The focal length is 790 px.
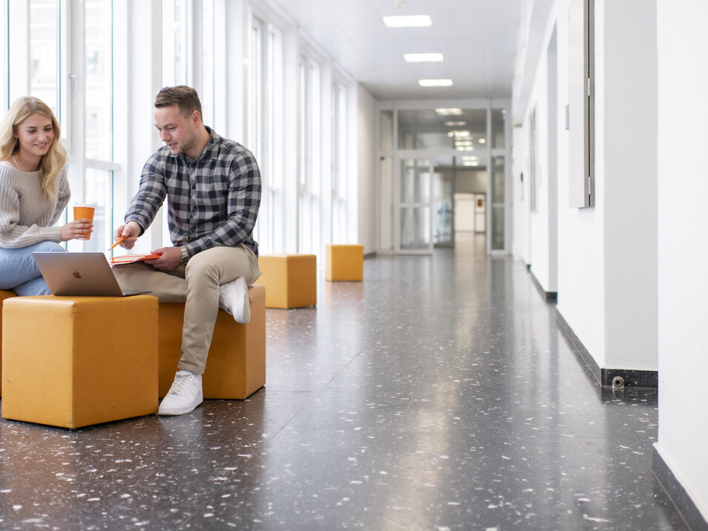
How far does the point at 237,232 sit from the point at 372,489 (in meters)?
1.48

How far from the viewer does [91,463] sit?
7.80 ft

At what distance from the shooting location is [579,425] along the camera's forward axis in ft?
9.31

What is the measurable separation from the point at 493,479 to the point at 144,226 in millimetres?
1871

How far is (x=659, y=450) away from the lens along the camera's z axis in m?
2.22

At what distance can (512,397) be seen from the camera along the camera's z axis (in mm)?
3323

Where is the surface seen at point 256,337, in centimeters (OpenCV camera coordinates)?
(-42, 31, 339)

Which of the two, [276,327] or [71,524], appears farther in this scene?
[276,327]

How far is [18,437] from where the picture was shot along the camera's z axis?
105 inches

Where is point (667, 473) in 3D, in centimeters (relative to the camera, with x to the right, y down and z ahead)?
(83, 55, 210)

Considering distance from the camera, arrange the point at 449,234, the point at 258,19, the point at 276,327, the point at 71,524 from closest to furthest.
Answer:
the point at 71,524, the point at 276,327, the point at 258,19, the point at 449,234

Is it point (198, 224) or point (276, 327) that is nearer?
point (198, 224)

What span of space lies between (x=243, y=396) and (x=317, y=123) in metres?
11.4

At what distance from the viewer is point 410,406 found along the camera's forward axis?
3.14 meters

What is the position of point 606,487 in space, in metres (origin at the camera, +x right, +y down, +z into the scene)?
(0.69, 0.61, 2.15)

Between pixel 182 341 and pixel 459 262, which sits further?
pixel 459 262

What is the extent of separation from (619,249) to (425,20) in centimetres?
855

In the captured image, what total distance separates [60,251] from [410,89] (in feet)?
49.5

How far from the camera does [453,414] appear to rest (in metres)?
3.02

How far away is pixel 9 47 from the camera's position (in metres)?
5.22

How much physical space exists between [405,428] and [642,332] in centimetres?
135

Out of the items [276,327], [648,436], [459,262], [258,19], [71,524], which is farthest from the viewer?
[459,262]

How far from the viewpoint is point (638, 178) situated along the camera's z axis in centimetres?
346
